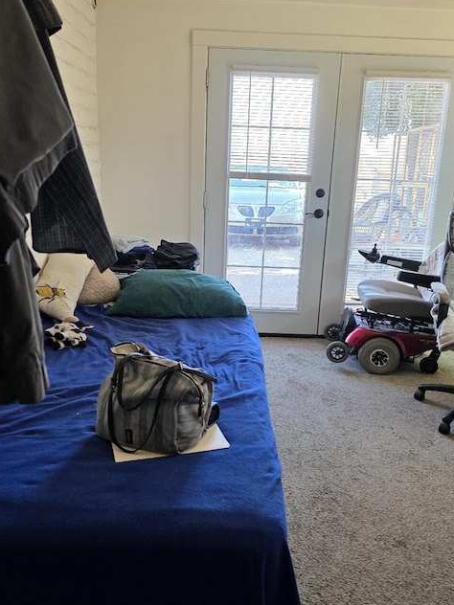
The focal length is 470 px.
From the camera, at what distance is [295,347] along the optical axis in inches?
139

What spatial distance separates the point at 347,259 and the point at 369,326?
1.98 feet

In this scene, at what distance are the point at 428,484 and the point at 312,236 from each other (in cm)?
194

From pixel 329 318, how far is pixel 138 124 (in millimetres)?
2004

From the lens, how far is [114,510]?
1.05 metres

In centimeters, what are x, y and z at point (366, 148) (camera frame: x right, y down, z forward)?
(99, -110, 333)

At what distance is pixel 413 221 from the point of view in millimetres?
3457

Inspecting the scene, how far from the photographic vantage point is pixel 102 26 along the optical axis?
3143 millimetres

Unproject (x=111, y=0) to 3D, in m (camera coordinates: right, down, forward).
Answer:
(-0.76, -2.00, 3.09)

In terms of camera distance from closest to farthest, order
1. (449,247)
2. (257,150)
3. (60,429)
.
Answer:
(60,429) < (449,247) < (257,150)

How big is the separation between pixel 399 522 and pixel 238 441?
3.00 ft

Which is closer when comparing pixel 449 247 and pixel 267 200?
pixel 449 247

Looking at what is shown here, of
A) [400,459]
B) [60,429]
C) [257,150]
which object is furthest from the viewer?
[257,150]

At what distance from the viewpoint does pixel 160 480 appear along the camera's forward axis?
1.15 meters

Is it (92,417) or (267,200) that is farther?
(267,200)

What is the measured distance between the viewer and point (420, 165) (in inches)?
132

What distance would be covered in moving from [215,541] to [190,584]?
0.36ft

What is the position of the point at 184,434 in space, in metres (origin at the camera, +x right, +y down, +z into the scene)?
(-0.11, 0.34, 1.25)

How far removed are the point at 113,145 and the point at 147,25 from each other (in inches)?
32.4

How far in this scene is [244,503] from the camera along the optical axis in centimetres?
109

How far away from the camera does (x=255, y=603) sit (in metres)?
1.04

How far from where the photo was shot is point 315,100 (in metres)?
3.23

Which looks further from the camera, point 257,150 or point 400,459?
point 257,150
